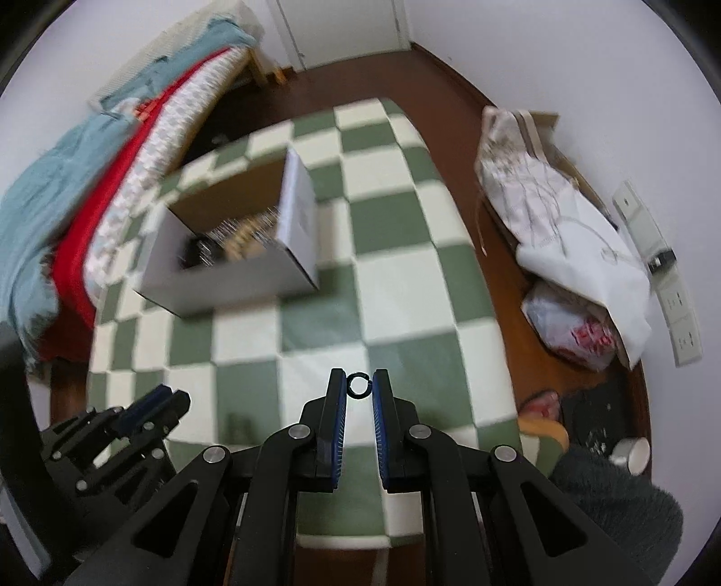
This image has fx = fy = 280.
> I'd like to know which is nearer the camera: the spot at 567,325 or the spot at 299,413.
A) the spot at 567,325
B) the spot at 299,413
B)
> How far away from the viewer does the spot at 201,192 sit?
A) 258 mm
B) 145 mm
A)
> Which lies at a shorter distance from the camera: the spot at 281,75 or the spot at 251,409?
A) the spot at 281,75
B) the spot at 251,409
B)
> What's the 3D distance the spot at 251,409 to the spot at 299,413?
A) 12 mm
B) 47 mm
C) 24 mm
B)
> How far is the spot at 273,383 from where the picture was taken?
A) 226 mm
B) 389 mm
A)
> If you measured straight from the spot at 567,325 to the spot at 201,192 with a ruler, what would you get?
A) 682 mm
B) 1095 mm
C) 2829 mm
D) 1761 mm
A)
